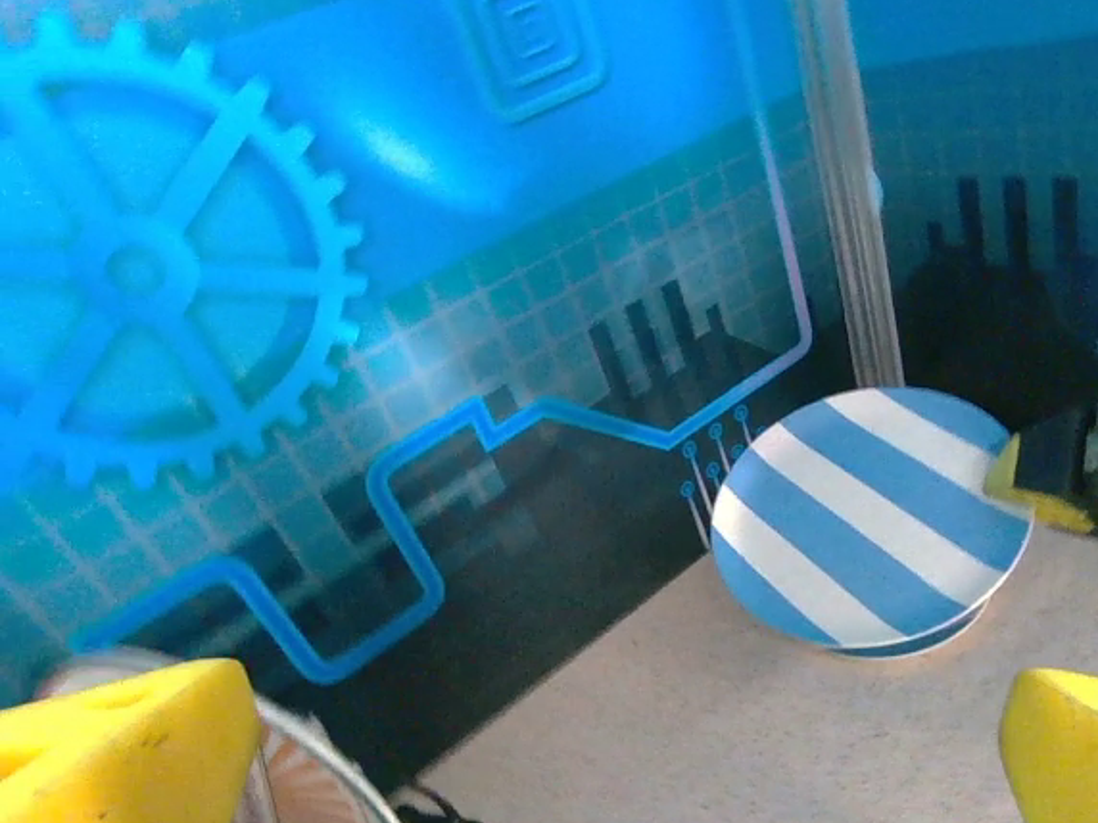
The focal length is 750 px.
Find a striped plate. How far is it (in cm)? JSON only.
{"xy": [859, 538], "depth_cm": 47.8}
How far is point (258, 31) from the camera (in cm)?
47.2
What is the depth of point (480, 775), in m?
0.666
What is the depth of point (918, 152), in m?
0.696
